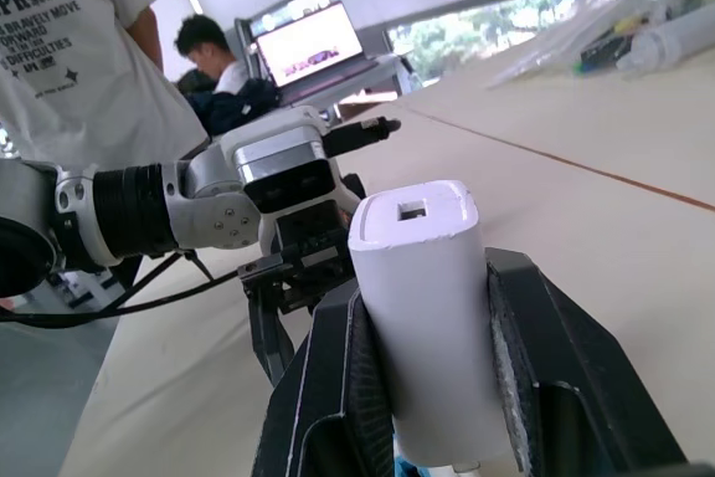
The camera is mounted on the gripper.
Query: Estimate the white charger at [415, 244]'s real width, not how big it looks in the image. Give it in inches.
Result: The white charger at [415, 244]: about 0.7in.
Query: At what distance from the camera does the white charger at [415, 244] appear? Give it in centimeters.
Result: Estimated at 7.7cm.
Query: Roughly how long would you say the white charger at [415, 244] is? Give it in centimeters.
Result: It comes to about 5.2cm.
